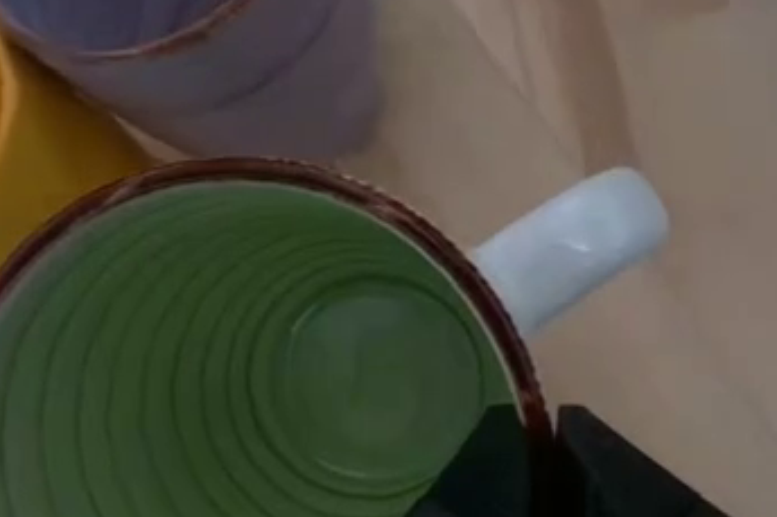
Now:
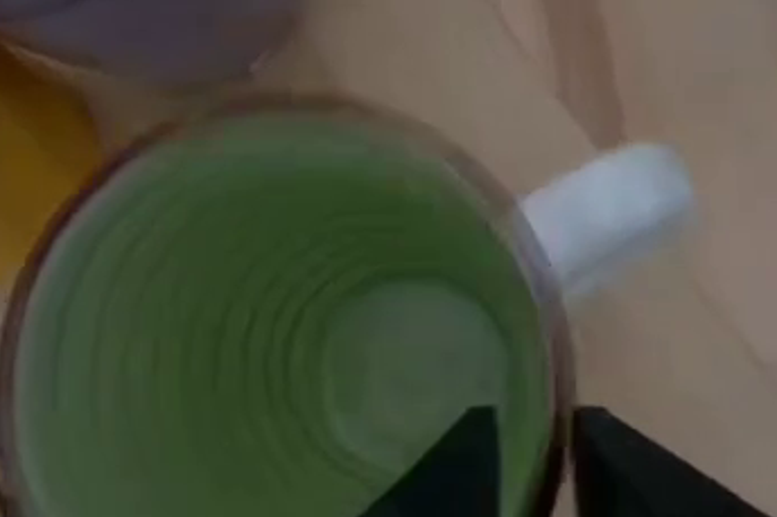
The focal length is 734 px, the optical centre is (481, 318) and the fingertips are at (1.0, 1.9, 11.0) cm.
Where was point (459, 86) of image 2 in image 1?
[510, 182]
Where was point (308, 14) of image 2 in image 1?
[385, 121]
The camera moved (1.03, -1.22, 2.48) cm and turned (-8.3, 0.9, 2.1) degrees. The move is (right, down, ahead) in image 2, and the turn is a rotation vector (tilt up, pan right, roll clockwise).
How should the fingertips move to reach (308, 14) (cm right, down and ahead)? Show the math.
Match in image 1: (385, 121)
Lens distortion: small
Corrected for the turn = (385, 121) rotated by (8.3, -0.9, -2.1) degrees = (358, 5)
Shift in x = 358 - 308 = 50 px
Pixels from centre = 358 - 481 = -123 px
Depth = (focal length * move right - pixels from centre * move ahead) / shift = (734 * 1.03 - (-123) * 2.48) / 50 = (756.02 - (-305.04)) / 50 = 1061.06 / 50 = 21.2 cm
Right of the camera = (x - centre x) * depth / focal length = (308 - 481) * 21.2 / 734 = -5.0 cm
Down from the camera = (y - centre y) * depth / focal length = (14 - 318) * 21.2 / 734 = -8.8 cm
Offset = (right, down, depth) - fingertips = (-5.0, -8.8, 21.2) - (1.0, 1.9, 11.0) = (-6.0, -10.7, 10.2) cm
Between the fingers? no
